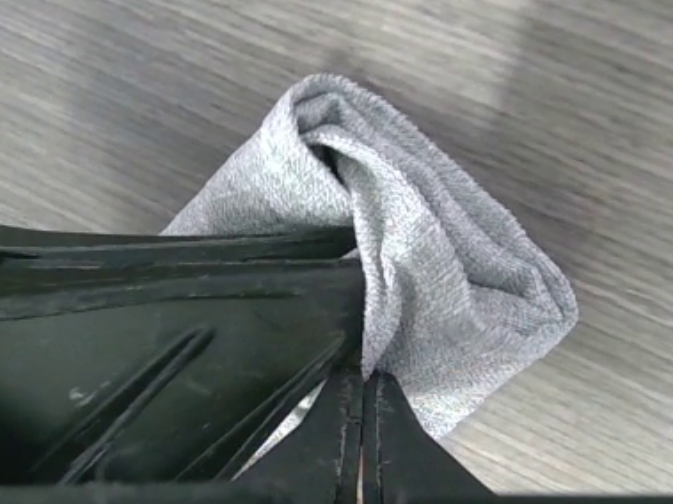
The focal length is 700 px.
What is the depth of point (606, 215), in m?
0.137
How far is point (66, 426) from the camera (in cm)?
12.5
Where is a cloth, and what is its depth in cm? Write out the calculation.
Position in the image: (469, 302)
Edges: (247, 141), (512, 376)
Apparent size = √((512 - 247)² + (376 - 141)²) = 354 px
True size ≈ 7.3 cm
Depth = focal length · true size / apparent size = 700 · 7.3 / 354 = 14.4 cm
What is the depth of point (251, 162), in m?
0.131
